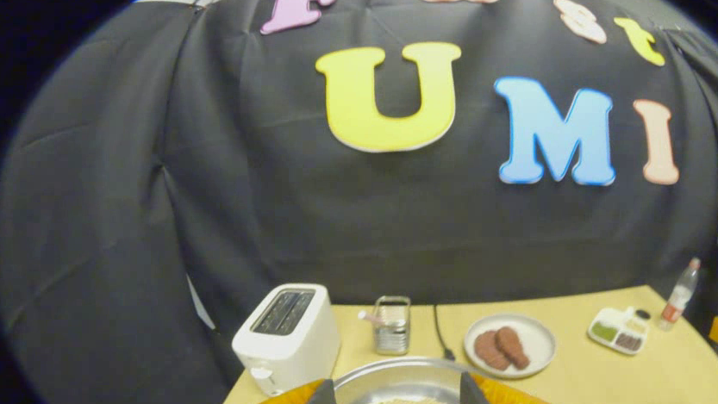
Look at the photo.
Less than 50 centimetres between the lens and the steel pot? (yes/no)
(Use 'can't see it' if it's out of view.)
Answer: yes
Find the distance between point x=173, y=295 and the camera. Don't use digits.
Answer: fifty-two centimetres
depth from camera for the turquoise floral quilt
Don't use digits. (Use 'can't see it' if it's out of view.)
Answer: can't see it
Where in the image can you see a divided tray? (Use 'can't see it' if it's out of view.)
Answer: x=619, y=330
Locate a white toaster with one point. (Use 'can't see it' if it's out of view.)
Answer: x=285, y=338
